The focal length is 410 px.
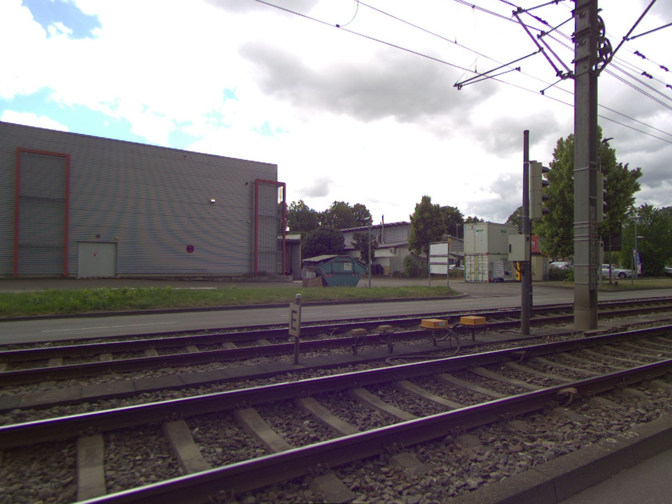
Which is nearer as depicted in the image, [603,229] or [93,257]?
[93,257]

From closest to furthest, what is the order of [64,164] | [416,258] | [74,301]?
[74,301] < [64,164] < [416,258]

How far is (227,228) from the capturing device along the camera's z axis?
32.4m

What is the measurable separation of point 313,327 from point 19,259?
2482 centimetres

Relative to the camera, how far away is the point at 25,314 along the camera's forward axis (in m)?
12.0

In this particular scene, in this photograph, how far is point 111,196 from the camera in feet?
91.2

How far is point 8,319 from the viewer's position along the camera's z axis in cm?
1160

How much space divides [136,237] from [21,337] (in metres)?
22.0

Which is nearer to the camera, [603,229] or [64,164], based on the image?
[64,164]

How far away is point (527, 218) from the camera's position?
8238 millimetres

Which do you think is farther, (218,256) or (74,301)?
(218,256)

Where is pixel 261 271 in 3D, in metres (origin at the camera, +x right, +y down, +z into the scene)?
(-6.02, 1.50, 33.00)

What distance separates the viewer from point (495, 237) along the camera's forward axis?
1549 inches

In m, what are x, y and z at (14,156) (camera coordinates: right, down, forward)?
(-19.34, -5.54, 24.61)

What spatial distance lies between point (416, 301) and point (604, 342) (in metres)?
9.39

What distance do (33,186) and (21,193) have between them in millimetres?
747

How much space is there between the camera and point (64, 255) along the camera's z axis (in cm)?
2577

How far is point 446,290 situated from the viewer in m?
21.9

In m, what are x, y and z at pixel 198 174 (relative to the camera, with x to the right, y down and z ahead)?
(-10.43, -5.66, 31.23)

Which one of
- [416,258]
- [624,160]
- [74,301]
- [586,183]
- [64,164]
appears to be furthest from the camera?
[416,258]

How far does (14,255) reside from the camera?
24361 millimetres

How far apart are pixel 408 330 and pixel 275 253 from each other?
27.5m

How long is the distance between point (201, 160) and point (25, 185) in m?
11.1
